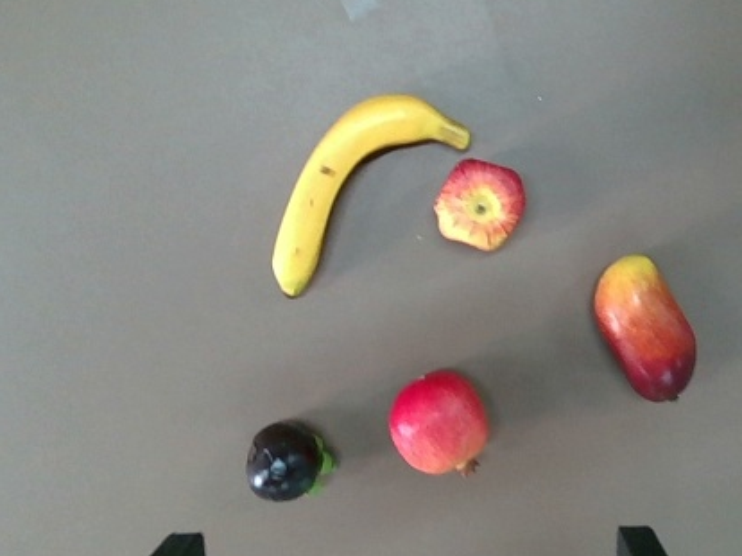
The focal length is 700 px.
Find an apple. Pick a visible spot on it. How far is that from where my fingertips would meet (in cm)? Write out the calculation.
Where the fingertips would meet: pixel (417, 544), depth ≈ 16.4 cm
Apple: pixel (479, 201), depth ≈ 50.2 cm
Forward = object depth - fingertip depth = 50.2 - 16.4 = 33.8 cm
Right of the fingertips ≈ 2.4 cm
Down from the fingertips ≈ -12.0 cm
Distance = sqrt(forward^2 + right^2 + down^2) = sqrt(33.8^2 + 2.4^2 + (-12.0)^2) = 35.9 cm
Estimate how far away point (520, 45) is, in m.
0.537
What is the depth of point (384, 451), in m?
0.597
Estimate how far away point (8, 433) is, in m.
0.582
